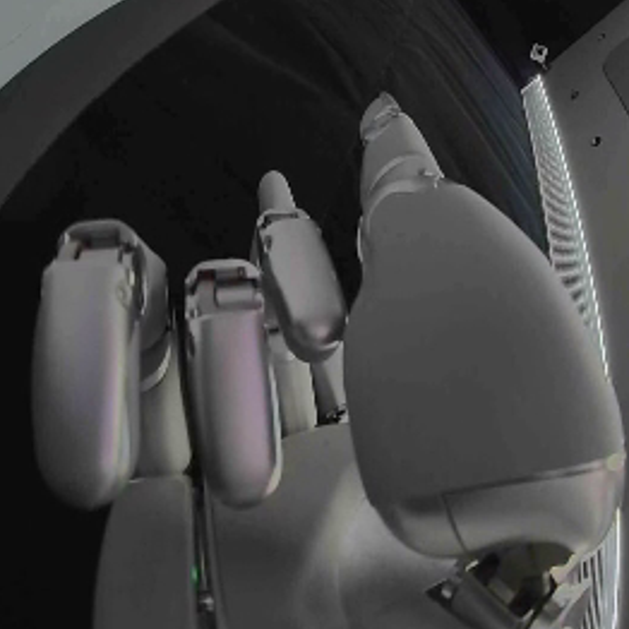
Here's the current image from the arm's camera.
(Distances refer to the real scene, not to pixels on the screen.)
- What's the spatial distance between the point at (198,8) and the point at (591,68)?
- 2.99 meters.
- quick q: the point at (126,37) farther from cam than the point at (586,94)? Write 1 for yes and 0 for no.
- 0
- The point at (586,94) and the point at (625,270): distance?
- 1.36 meters.
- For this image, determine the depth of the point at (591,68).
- 1.63 meters.
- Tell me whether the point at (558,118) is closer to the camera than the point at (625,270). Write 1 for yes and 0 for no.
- 0
